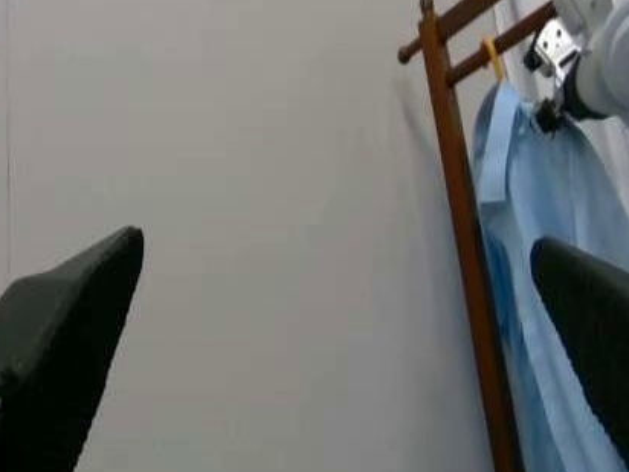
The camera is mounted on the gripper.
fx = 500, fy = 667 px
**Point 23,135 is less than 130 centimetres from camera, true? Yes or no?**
Yes.

